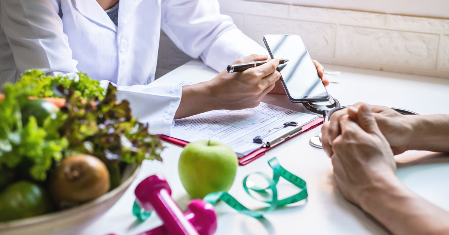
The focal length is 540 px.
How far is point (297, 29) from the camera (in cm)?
137.7
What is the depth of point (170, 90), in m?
0.96
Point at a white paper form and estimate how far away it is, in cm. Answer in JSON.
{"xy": [235, 123], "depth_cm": 94.6}
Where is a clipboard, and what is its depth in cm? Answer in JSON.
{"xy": [257, 151], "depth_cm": 84.0}
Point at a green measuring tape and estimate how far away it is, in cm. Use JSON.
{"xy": [253, 188], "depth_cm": 74.9}
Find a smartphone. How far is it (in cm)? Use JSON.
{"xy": [296, 68], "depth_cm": 105.9}
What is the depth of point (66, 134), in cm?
59.2
